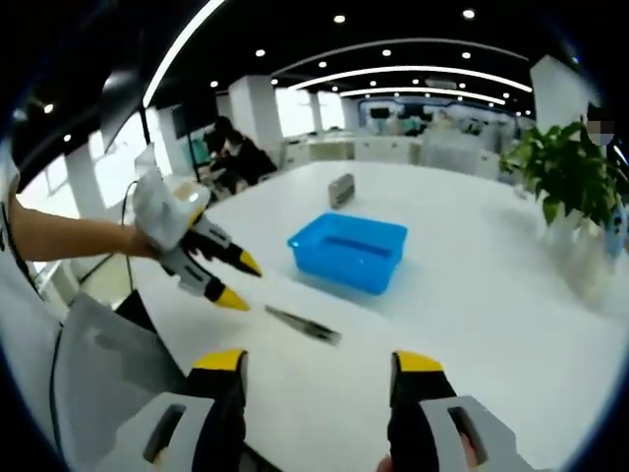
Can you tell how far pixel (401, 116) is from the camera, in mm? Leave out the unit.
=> 4141
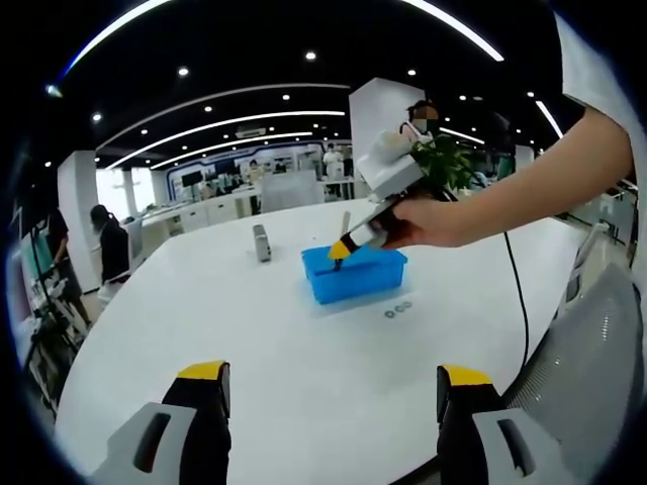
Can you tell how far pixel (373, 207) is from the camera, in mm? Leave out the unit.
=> 1006
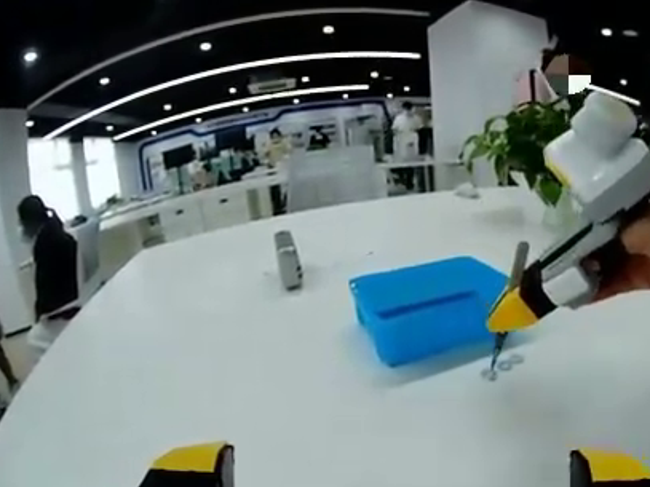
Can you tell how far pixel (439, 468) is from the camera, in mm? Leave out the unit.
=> 187
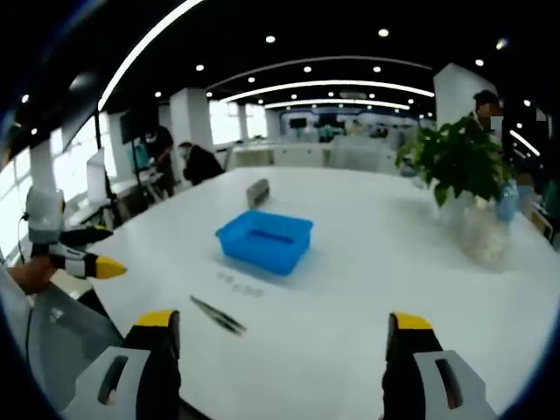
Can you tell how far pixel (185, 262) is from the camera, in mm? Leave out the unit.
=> 356
